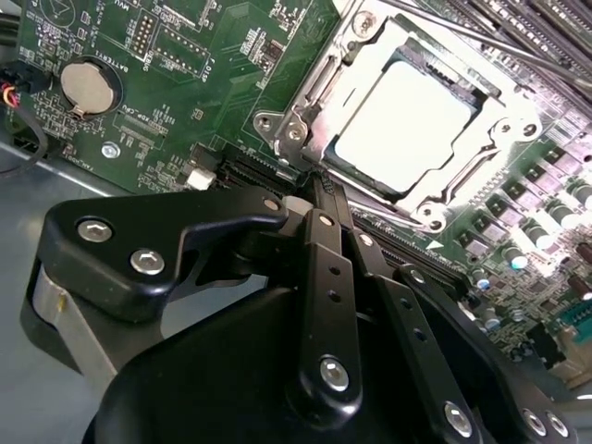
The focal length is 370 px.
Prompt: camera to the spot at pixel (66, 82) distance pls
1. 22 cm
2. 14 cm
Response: 2.

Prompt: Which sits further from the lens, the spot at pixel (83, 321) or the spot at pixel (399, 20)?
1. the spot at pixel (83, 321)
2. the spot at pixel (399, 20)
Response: 2.

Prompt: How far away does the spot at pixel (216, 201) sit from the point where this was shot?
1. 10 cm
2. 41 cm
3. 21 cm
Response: 1.

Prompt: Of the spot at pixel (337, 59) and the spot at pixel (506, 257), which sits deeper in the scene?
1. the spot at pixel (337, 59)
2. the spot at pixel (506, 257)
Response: 2.

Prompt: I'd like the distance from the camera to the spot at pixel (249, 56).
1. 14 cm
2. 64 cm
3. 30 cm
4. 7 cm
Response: 1.

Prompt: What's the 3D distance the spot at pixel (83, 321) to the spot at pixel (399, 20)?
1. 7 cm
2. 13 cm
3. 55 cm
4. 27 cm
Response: 2.

